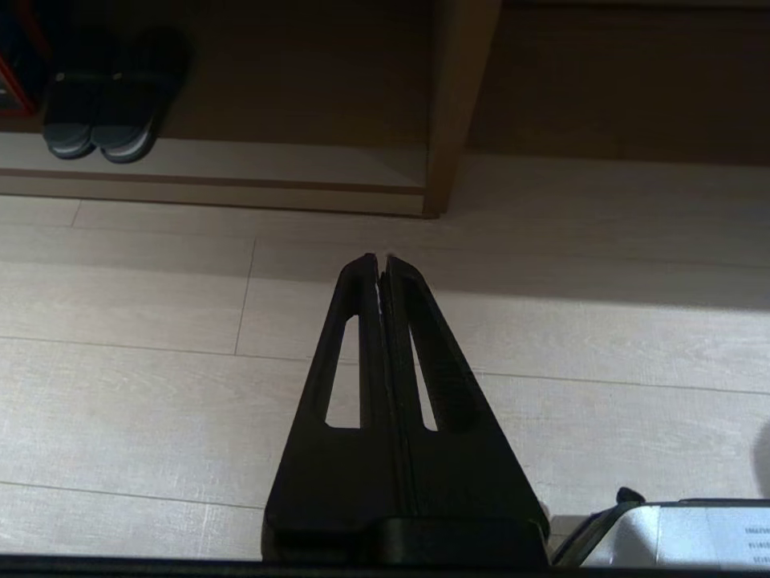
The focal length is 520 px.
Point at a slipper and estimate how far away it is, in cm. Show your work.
Pixel: (148, 79)
Edge pixels: (112, 80), (168, 107)
Size in the image = √((168 − 112)² + (107 − 80)²) = 62 px
Real size ≈ 10.0 cm
Distance = focal length × real size ÷ size in the image = 520 × 10.0 ÷ 62 = 83.9 cm
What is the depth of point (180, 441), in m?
0.697
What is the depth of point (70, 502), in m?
0.668
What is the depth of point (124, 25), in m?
0.946
